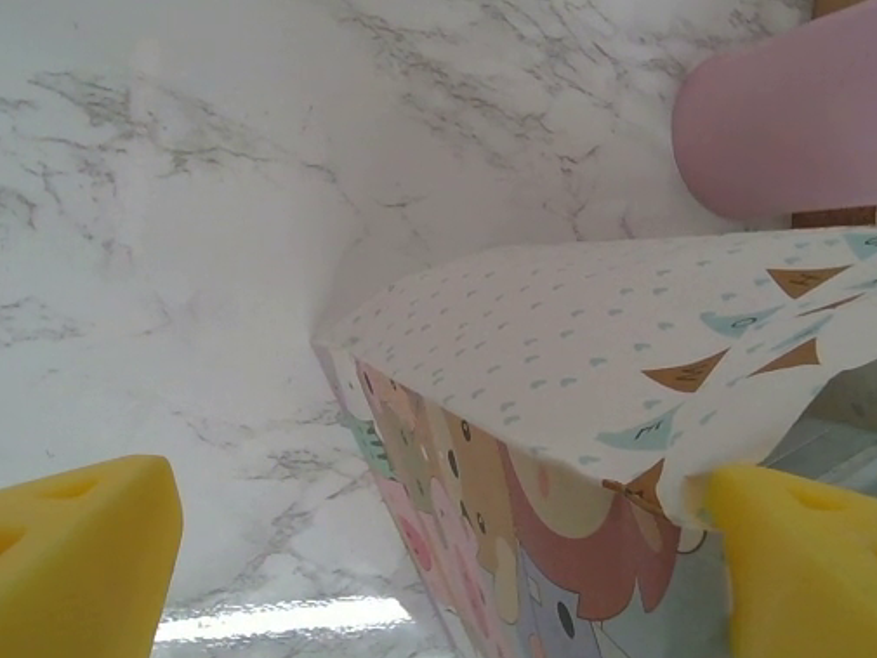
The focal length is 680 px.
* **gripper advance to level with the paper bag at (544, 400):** 4.6cm.
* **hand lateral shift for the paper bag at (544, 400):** Right by 2.1cm.
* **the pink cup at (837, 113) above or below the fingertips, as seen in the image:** Above.
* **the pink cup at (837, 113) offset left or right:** Right by 18.8cm.
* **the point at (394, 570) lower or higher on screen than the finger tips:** Lower.
